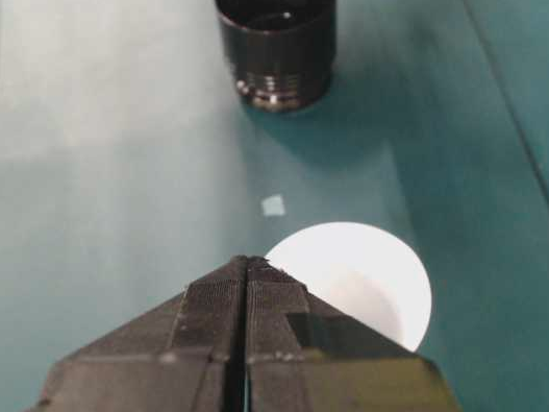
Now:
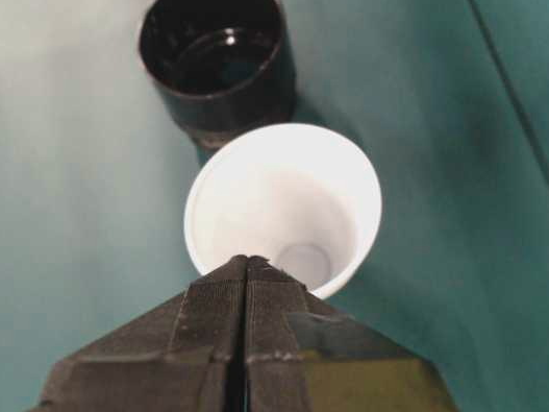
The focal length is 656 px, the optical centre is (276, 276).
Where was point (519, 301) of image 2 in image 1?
out of view
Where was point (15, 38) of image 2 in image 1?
[90, 124]
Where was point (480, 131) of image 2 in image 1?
[521, 240]
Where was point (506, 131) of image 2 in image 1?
[546, 241]
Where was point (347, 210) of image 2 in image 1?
[394, 305]
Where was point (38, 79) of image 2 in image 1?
[107, 163]
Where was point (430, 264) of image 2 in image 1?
[469, 362]
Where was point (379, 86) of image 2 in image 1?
[426, 191]
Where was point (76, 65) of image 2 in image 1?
[144, 152]
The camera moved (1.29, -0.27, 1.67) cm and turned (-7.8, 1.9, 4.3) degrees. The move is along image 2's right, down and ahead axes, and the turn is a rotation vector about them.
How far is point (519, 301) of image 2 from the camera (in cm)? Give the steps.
In image 1: out of view, so can't triangulate
Estimated depth ≈ 30.7 cm
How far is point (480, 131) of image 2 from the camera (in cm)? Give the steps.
In image 1: (521, 240)
Lens distortion: small
Without the rotation = (521, 240) rotated by (7.8, -1.9, -4.3) degrees = (494, 132)
Parallax in x = 494 − 480 = 14 px
Pixels from centre = 494 − 276 = 218 px
Depth = (focal length × move right − pixels from centre × move ahead) ÷ parallax = (656 × 1.29 − 218 × 1.67) ÷ 14 = (846.24 − 364.06) ÷ 14 = 482.18 ÷ 14 = 34.4 cm
